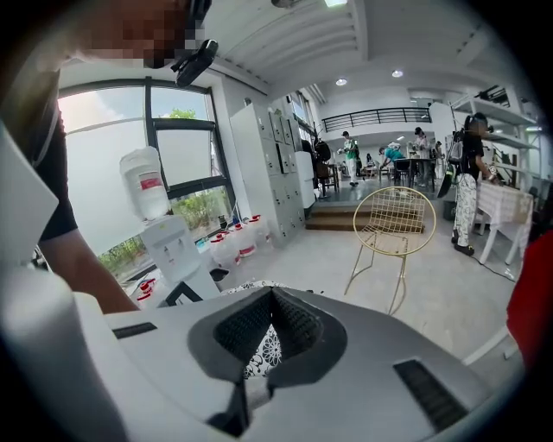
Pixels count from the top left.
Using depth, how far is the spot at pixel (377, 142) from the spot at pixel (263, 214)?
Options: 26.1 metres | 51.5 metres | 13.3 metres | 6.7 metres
6.7 metres
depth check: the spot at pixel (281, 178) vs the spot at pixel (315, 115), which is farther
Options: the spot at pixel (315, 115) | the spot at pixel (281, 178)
the spot at pixel (315, 115)
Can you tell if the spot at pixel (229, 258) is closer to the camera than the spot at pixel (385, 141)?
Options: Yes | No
Yes
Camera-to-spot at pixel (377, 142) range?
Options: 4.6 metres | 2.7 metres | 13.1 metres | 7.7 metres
4.6 metres
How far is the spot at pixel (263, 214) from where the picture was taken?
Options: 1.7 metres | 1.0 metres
1.7 metres
